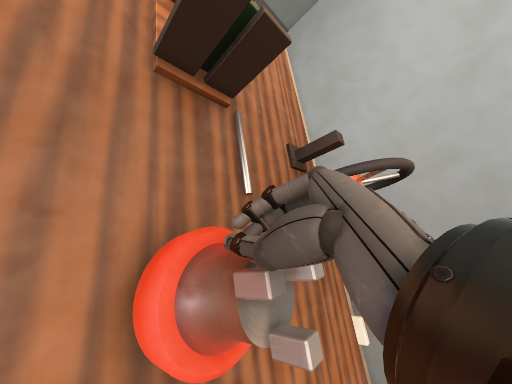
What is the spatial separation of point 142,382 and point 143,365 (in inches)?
0.51

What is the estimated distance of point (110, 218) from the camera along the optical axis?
8.09 inches

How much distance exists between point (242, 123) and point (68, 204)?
0.973ft

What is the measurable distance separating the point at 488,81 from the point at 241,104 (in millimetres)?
2525

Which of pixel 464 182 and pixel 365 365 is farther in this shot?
pixel 365 365

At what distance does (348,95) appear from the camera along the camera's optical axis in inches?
100.20

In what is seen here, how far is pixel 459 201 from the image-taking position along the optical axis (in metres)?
1.758

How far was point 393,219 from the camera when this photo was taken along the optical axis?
6.6 cm

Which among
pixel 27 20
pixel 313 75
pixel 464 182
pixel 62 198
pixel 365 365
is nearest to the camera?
pixel 62 198

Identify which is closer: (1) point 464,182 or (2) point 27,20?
(2) point 27,20

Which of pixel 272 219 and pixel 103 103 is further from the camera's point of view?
pixel 103 103

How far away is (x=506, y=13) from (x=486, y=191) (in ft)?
5.002

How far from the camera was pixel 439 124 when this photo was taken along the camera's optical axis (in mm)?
1904

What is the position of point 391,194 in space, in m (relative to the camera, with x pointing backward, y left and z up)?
(-2.114, -1.449, -0.027)

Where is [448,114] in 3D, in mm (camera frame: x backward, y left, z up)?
(-1867, -1817, 732)

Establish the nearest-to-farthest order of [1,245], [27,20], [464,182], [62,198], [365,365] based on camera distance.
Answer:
[1,245], [62,198], [27,20], [464,182], [365,365]

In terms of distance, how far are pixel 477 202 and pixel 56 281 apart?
2.553m

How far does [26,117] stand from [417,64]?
9.738ft

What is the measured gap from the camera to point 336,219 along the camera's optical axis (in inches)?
3.00

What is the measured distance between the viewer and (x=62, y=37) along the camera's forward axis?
0.735ft

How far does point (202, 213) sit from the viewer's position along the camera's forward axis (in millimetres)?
285

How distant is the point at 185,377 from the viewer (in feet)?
0.468

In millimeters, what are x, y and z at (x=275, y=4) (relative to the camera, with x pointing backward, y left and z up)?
(-2981, -294, 2826)
